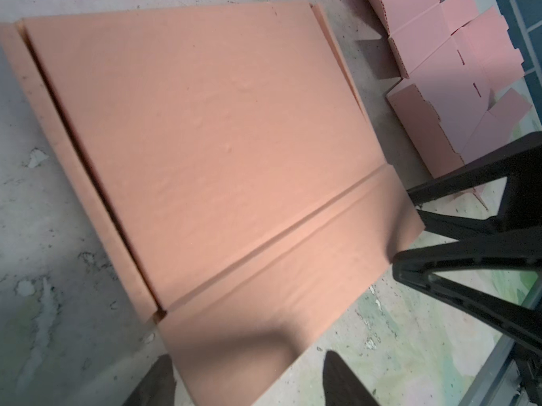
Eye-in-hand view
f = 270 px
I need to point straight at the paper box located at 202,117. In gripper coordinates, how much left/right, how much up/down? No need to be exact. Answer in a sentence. Aligning the claw with the paper box located at 202,117 in the gripper's own frame takes 0.02 m left and 0.07 m up.
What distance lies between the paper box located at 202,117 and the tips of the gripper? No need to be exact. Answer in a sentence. Distance from the claw tips to the paper box located at 202,117 is estimated at 0.09 m.
